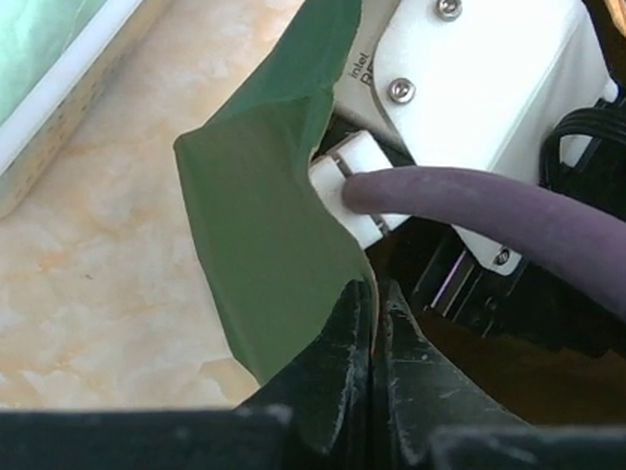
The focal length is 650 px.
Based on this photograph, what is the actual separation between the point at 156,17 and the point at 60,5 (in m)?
0.124

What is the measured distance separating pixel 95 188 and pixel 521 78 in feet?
1.035

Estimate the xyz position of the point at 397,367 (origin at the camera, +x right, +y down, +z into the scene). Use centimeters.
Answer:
(1.3, 1.9, 9.6)

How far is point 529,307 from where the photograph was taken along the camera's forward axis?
0.177 meters

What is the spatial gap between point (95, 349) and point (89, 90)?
143 millimetres

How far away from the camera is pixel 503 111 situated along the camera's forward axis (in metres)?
0.136

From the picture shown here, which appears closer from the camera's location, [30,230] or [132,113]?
[30,230]

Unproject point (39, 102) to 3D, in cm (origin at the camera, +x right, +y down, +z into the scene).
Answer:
(-12.1, -5.9, 29.9)

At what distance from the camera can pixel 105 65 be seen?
14.81 inches

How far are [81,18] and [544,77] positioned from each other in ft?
0.850

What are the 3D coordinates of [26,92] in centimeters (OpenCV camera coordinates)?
(-12.9, -6.5, 30.3)

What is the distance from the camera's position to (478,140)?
0.136m

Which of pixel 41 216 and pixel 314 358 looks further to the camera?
pixel 41 216

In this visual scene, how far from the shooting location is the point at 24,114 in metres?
0.295

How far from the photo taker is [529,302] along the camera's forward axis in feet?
0.578

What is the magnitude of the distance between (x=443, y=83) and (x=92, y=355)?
0.283 meters

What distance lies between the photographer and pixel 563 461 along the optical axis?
0.031 metres

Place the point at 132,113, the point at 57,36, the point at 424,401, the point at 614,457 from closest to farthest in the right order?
the point at 614,457 < the point at 424,401 < the point at 57,36 < the point at 132,113

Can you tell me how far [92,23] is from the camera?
31.8 centimetres

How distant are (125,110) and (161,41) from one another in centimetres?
5.9

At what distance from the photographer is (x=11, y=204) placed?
36.9cm

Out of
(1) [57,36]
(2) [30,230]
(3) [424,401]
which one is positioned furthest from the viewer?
(2) [30,230]

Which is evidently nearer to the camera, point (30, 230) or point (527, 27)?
point (527, 27)
